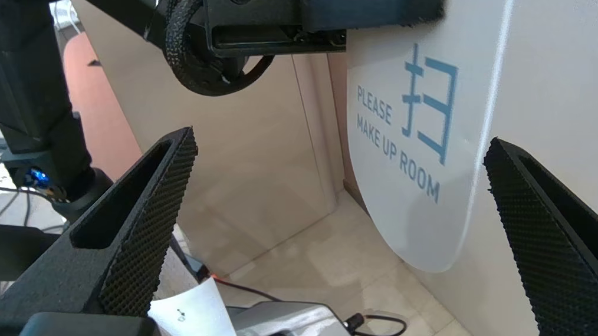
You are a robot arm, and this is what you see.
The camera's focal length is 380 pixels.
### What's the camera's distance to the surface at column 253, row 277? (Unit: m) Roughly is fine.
1.14

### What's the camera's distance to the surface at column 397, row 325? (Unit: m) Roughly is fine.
0.92

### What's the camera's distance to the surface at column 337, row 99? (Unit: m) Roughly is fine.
0.89

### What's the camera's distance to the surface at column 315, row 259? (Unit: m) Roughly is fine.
1.09

